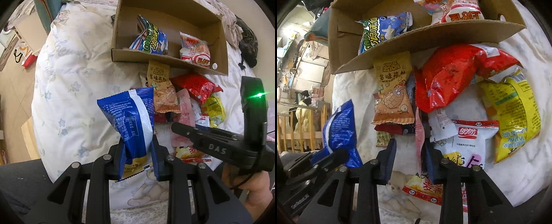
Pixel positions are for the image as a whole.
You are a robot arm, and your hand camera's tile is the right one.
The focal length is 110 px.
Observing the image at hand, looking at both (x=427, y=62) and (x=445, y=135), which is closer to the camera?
(x=445, y=135)

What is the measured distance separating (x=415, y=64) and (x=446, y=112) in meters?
0.09

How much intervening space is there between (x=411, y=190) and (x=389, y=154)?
2.88 inches

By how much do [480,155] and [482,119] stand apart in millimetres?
48

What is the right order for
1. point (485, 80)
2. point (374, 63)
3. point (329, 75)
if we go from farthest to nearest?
1. point (329, 75)
2. point (374, 63)
3. point (485, 80)

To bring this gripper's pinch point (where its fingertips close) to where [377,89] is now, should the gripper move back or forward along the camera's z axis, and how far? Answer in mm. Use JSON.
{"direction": "forward", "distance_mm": 60}

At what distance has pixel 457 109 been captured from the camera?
0.415 feet

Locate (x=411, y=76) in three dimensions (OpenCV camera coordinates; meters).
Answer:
(0.002, -0.053, 0.139)

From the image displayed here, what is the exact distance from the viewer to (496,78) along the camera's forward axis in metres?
0.09

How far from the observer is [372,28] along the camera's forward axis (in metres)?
0.12

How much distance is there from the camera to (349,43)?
6.21 inches

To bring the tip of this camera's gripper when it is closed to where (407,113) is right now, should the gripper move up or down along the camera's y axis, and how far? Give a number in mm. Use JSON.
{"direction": "up", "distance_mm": 38}

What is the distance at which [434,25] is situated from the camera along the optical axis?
0.06m

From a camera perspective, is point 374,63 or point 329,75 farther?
point 329,75

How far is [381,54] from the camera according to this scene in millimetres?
124

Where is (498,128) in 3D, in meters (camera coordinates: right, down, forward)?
(0.099, 0.016, 0.088)

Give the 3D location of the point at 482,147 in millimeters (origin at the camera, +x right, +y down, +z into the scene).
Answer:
(71, 32, 83)

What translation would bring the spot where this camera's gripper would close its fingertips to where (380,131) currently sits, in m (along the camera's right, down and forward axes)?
(-0.049, -0.009, 0.037)

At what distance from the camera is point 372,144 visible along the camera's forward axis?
0.18 metres

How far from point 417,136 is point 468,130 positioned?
2.13 inches

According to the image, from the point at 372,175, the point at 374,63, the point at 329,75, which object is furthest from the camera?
the point at 329,75

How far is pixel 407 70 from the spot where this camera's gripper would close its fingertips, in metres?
0.10

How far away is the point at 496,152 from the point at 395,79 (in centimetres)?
15.9

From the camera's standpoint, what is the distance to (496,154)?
0.272 feet

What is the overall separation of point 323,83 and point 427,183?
2.68 meters

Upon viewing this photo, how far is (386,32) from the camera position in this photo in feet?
0.41

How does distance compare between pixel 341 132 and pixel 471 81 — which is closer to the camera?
pixel 471 81
